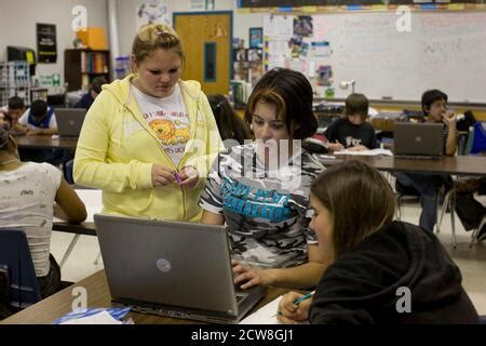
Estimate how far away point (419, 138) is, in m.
4.41
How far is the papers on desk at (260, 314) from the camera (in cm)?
154.7
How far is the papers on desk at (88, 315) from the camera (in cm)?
134.8
